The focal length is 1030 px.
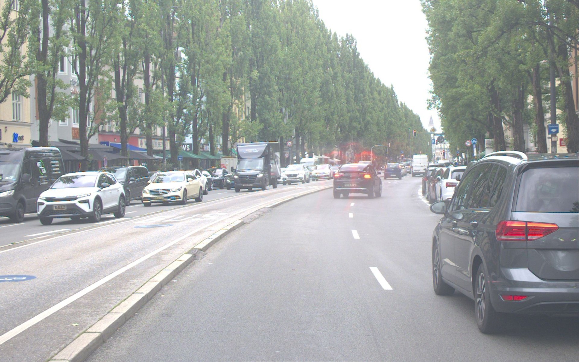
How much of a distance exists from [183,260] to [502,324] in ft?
26.2

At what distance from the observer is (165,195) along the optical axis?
4548cm

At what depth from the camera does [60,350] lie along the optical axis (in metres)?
8.06

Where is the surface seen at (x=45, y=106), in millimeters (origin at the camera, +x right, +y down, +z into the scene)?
(-17064, -4976, 72925)

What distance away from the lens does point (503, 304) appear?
882cm

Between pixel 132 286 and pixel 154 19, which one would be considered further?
pixel 154 19

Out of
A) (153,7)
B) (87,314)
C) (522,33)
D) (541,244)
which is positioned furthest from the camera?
(153,7)

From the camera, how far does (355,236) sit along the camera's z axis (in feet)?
73.1

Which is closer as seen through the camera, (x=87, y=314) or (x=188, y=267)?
(x=87, y=314)

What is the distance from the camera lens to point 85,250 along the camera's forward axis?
18.3 metres

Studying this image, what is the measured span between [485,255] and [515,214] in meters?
0.42

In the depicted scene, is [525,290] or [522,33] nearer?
[525,290]

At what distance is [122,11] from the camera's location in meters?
65.1

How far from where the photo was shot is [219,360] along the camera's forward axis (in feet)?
26.7

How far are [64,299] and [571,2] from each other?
87.6ft

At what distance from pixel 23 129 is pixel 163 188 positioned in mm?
26617

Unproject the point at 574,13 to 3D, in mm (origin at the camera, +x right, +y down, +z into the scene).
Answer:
(9424, -5358, 33984)

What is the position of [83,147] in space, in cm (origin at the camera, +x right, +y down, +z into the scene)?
(-1510, -219, 7629)

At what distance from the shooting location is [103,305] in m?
10.6

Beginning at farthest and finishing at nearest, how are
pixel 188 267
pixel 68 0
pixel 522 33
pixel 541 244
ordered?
pixel 68 0
pixel 522 33
pixel 188 267
pixel 541 244

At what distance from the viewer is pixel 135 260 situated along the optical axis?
15773 mm

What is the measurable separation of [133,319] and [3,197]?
86.9 feet

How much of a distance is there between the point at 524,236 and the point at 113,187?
2621 centimetres
